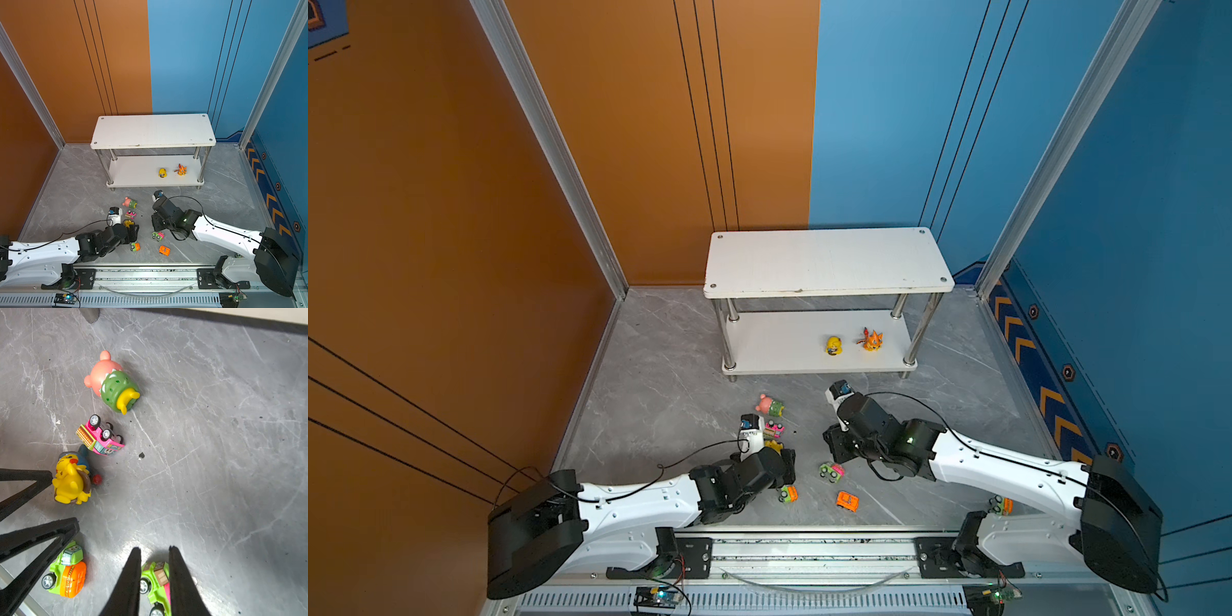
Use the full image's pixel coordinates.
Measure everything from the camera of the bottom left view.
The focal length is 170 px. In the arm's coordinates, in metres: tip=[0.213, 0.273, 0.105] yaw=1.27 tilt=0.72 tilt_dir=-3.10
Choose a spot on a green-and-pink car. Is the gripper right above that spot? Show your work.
Green-and-pink car: pixel (155, 580)
Going straight down, the gripper lands at: (178, 526)
Offset right in the image ≈ -0.018 m
Offset up in the image ≈ -0.040 m
Image right, in the arm's axes = (cos(yaw), sin(yaw)) = (cos(1.27), sin(1.27)) = (0.296, 0.955)
Image up, in the arm's axes = (-sin(yaw), cos(yaw)) = (-0.955, 0.296)
Move = offset right × image right + offset up × image up = -0.018 × (0.296, 0.955) + (-0.040) × (-0.955, 0.296) = (0.033, -0.029) m
Goal = tip + move = (0.213, 0.273) + (0.033, -0.029) = (0.246, 0.244) m
Distance to move = √(0.033² + (-0.029)²) = 0.044 m
Lined up (within 0.02 m)? 0.044 ≥ 0.02, so no
